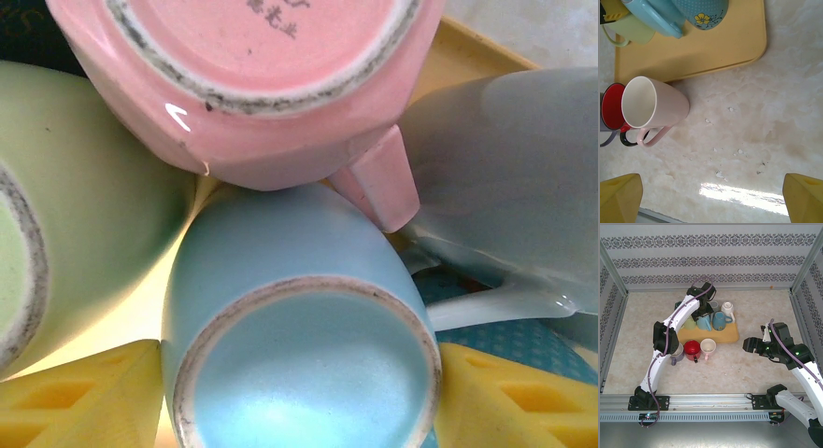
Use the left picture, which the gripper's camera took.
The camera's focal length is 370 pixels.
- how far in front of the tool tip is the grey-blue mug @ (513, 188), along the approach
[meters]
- 0.022 meters
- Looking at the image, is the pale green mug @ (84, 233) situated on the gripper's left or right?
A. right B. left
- B.
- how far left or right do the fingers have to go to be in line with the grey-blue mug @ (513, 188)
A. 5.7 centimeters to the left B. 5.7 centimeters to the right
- B.
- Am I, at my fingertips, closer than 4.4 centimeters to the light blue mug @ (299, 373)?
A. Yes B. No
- A.
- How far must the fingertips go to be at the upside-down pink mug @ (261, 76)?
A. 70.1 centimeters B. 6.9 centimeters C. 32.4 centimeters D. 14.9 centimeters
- B.
